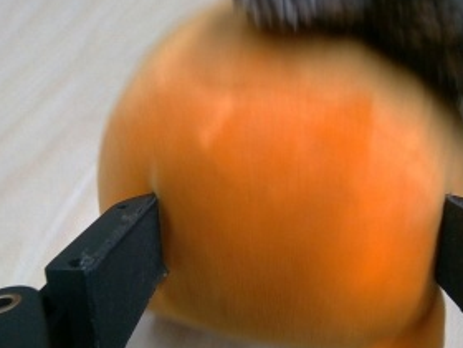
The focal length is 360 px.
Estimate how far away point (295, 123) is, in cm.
7.3
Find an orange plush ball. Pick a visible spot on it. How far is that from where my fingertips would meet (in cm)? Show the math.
Where the fingertips would meet: at (295, 214), depth ≈ 11.4 cm
Orange plush ball: at (286, 183), depth ≈ 7.4 cm
Ahead = object depth - fingertip depth = 7.4 - 11.4 = -4.0 cm
Right of the fingertips ≈ -0.5 cm
Down from the fingertips ≈ -0.9 cm
Distance = sqrt(ahead^2 + right^2 + down^2) = sqrt((-4.0)^2 + (-0.5)^2 + (-0.9)^2) = 4.1 cm
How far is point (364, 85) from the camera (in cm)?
7.6
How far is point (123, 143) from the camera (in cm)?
9.0
